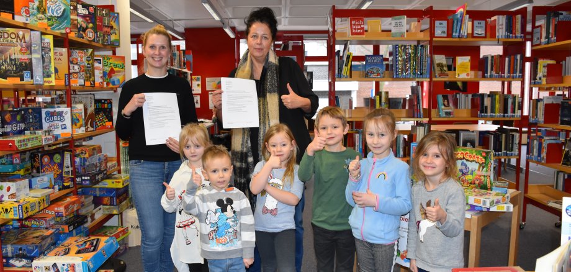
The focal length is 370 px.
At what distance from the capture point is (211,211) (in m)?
1.96

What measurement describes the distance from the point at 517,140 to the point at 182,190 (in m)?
4.45

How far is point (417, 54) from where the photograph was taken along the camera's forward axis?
4637mm

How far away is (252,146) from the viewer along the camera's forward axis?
2299 millimetres

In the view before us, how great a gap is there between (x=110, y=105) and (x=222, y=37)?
800 cm

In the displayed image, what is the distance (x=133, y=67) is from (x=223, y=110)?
11.6m

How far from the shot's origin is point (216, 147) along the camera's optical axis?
6.73ft

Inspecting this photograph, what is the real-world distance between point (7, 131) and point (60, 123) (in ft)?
1.50

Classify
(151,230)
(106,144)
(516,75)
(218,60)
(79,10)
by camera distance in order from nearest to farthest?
(151,230) < (79,10) < (106,144) < (516,75) < (218,60)

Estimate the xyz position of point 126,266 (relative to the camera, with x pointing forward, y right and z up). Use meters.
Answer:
(3.25, -1.38, -1.14)

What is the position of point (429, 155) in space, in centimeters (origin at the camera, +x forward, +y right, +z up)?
(204, 79, -11)

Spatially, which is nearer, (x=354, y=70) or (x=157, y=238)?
(x=157, y=238)

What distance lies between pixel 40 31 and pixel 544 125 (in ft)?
16.6

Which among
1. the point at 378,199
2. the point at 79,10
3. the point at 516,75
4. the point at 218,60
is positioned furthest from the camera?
the point at 218,60

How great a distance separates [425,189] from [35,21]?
9.40ft

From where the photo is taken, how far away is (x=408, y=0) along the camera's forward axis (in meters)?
7.97

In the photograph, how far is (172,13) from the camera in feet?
30.1

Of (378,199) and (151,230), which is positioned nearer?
(378,199)

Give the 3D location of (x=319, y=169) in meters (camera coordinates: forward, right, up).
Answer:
(2.09, 0.19, -0.19)

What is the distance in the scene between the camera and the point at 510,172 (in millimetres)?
7445

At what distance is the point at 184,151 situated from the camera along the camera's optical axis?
220 centimetres

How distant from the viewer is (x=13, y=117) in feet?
8.54
